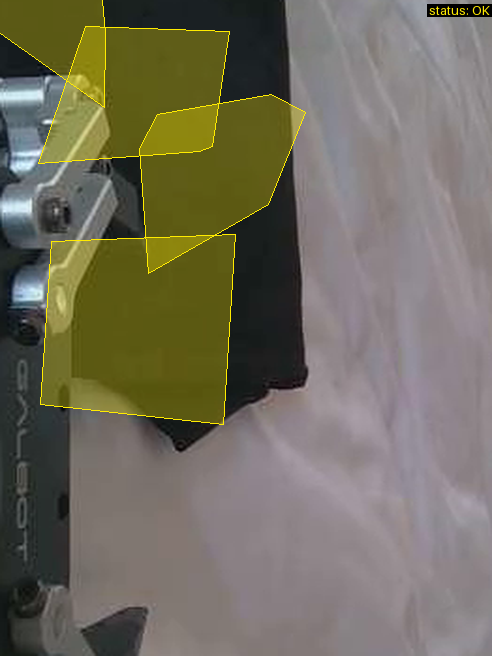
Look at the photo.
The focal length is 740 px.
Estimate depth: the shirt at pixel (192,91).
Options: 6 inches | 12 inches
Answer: 12 inches
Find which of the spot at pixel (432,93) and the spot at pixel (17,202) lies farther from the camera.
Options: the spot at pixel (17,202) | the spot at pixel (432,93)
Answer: the spot at pixel (432,93)
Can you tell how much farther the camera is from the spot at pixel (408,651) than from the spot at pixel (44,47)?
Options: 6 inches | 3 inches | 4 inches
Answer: 6 inches
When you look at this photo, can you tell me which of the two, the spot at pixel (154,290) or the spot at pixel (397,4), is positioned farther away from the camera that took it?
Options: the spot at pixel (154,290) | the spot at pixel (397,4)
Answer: the spot at pixel (397,4)
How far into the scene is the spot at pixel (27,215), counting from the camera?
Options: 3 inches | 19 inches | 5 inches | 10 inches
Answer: 5 inches
